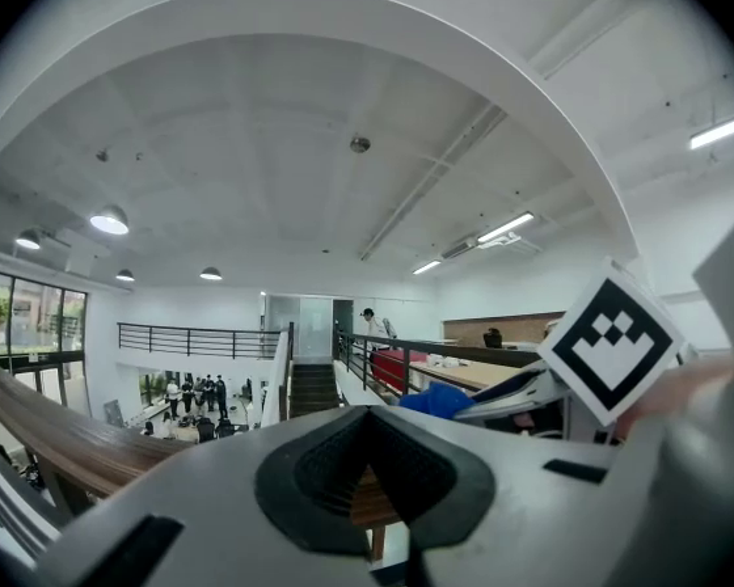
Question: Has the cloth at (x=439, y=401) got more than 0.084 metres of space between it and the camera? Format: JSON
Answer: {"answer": true}

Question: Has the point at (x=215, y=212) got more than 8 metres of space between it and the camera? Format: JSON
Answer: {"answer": false}

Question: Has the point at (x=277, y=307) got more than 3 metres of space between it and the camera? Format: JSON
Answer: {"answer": true}

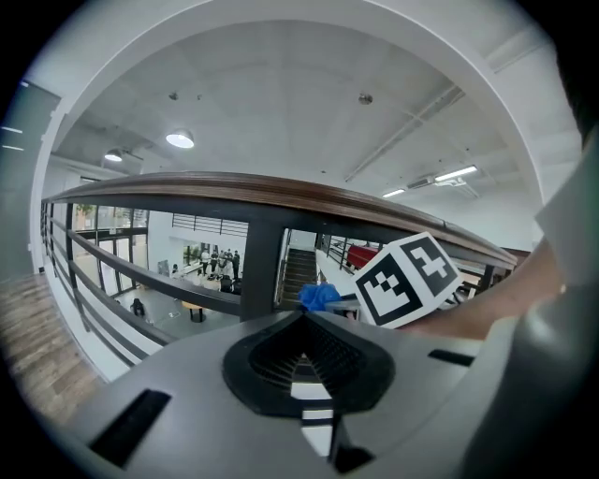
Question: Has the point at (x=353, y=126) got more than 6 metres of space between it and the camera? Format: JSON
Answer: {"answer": false}

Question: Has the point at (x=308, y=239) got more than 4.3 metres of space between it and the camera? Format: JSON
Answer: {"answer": true}

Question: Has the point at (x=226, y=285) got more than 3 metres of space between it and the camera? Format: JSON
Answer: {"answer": true}

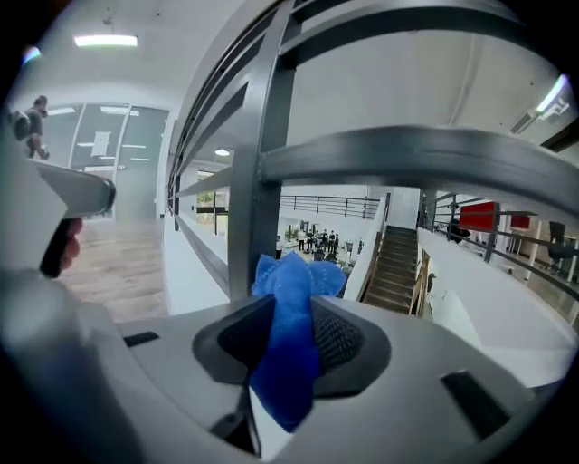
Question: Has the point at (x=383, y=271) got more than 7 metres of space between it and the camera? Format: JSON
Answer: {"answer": false}

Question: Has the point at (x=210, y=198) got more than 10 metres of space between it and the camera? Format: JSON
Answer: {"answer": false}

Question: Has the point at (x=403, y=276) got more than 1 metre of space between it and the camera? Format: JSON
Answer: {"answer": true}

